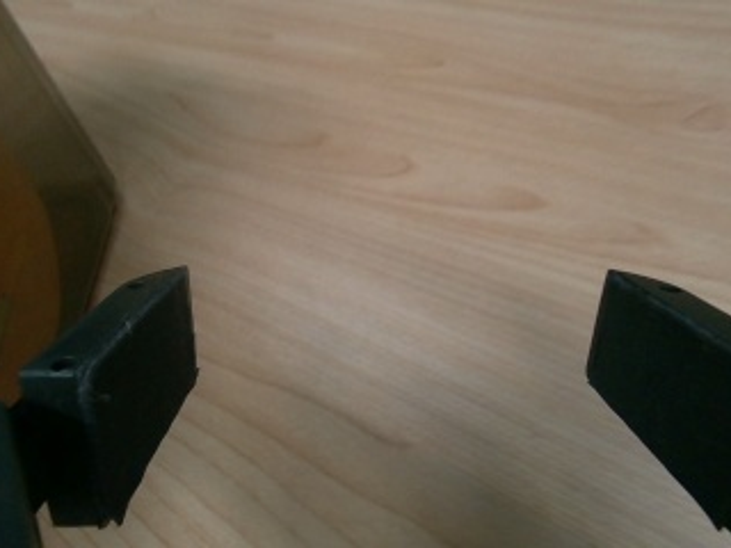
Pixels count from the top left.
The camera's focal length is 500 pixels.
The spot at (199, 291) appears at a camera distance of 18 cm.
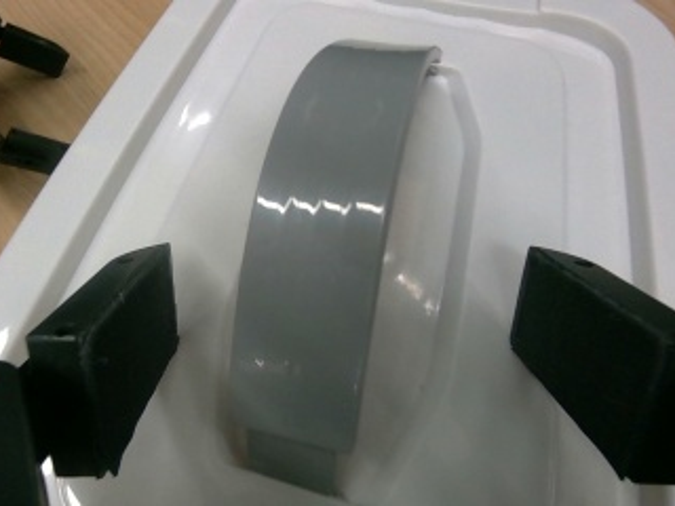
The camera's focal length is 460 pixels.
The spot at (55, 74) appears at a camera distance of 31 cm.
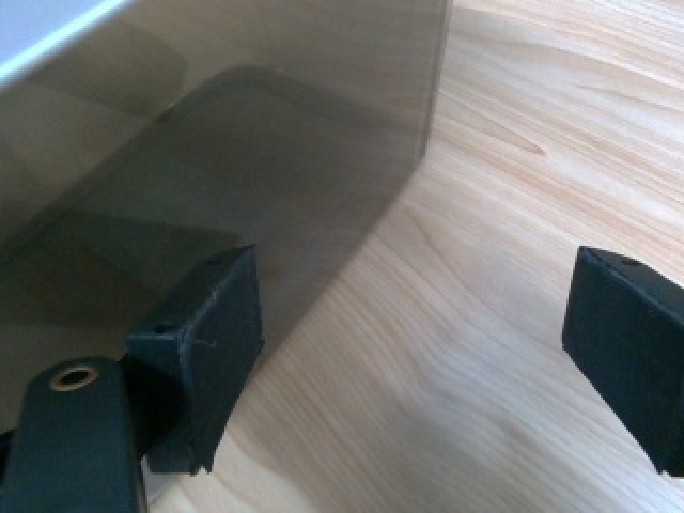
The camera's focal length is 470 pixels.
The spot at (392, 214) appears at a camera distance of 18 cm.
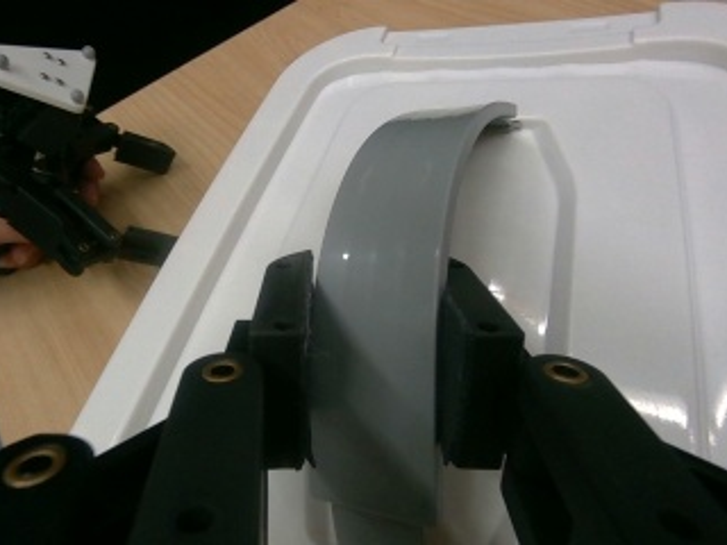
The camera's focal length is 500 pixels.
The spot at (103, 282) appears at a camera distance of 32 cm.
